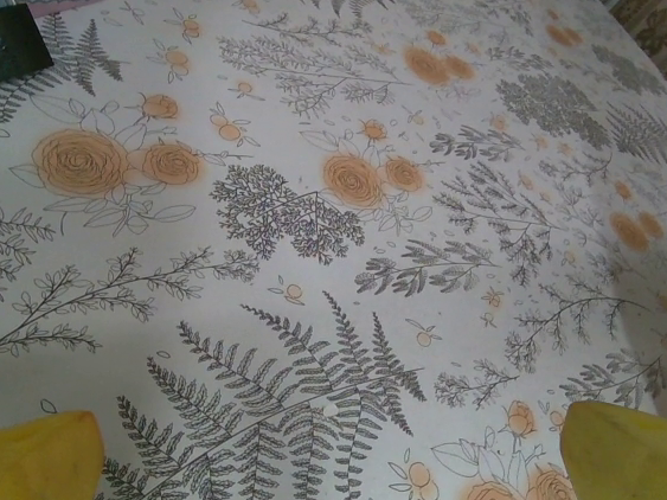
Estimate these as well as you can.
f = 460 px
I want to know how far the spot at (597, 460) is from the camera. approximately 3.3 inches
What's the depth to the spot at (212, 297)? approximately 8.1 inches
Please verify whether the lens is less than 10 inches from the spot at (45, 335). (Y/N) Y
